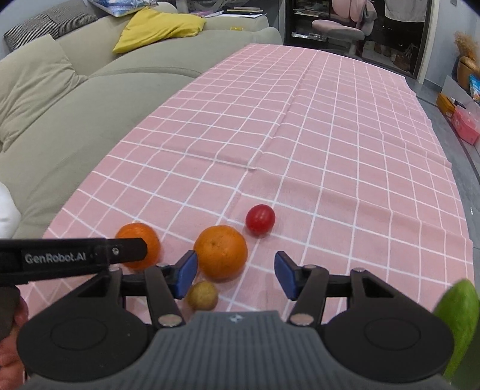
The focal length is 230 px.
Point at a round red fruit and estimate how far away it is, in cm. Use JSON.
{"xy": [260, 217], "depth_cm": 20.9}
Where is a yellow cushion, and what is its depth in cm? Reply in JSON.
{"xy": [149, 26], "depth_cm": 80.7}
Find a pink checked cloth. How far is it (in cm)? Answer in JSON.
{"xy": [322, 137], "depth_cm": 31.2}
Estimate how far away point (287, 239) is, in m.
0.216
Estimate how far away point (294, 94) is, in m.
0.403
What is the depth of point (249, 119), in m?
0.349
